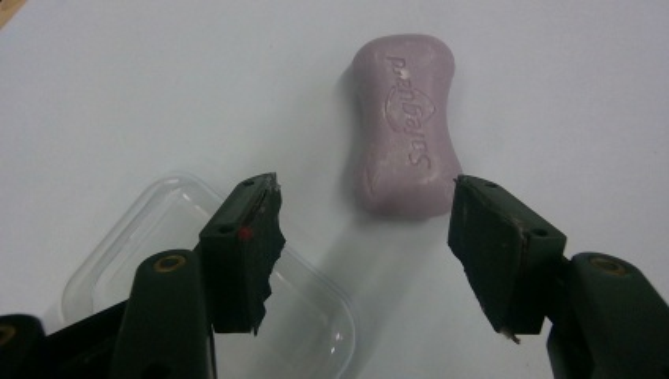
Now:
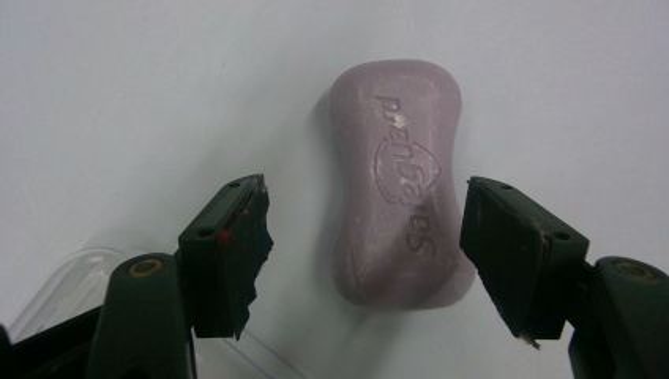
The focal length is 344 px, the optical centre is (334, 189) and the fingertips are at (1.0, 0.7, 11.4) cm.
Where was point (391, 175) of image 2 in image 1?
[397, 112]
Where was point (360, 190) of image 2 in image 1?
[374, 124]
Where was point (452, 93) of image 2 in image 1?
[445, 56]
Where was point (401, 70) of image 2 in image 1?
[407, 38]
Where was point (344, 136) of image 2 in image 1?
[363, 88]
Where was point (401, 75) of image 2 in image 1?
[406, 41]
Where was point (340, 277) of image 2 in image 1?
[358, 188]
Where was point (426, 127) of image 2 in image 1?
[425, 78]
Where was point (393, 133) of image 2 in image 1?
[400, 82]
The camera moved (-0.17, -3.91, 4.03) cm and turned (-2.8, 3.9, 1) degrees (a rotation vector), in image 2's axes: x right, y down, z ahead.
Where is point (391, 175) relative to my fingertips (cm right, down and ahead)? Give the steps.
Same point in image 1: (397, 112)
Lens distortion: small
With the camera's turn undone = (397, 112) rotated by (2.8, -3.9, -1) degrees = (372, 94)
Shift in y = 94 - 175 = -81 px
Pixels from centre = 94 - 189 = -95 px
Depth = (focal length · move down - pixels from centre · move ahead) / shift = (344 · (-3.91) - (-95) · 4.03) / (-81) = (-1345.04 - (-382.85)) / (-81) = -962.19 / (-81) = 11.9 cm
Right of the camera = (x - centre x) · depth / focal length = (391 - 334) · 11.9 / 344 = 2.0 cm
Down from the camera = (y - centre y) · depth / focal length = (175 - 189) · 11.9 / 344 = -0.5 cm
From the fingertips = (right, down, depth) - fingertips = (2.0, -0.5, 11.9) - (1.0, 0.7, 11.4) = (1.0, -1.2, 0.5) cm
Is that point where the fingertips would close? maybe
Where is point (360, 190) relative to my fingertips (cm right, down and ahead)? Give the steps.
Same point in image 1: (374, 124)
Lens distortion: small
With the camera's turn undone = (374, 124) rotated by (2.8, -3.9, -1) degrees = (349, 106)
Shift in y = 106 - 190 = -84 px
Pixels from centre = 106 - 189 = -83 px
Depth = (focal length · move down - pixels from centre · move ahead) / shift = (344 · (-3.91) - (-83) · 4.03) / (-84) = (-1345.04 - (-334.49)) / (-84) = -1010.55 / (-84) = 12.0 cm
Right of the camera = (x - centre x) · depth / focal length = (360 - 334) · 12.0 / 344 = 0.9 cm
Down from the camera = (y - centre y) · depth / focal length = (190 - 189) · 12.0 / 344 = 0.0 cm
From the fingertips = (right, down, depth) - fingertips = (0.9, 0.0, 12.0) - (1.0, 0.7, 11.4) = (-0.1, -0.7, 0.6) cm
Is that point where the fingertips would close? maybe
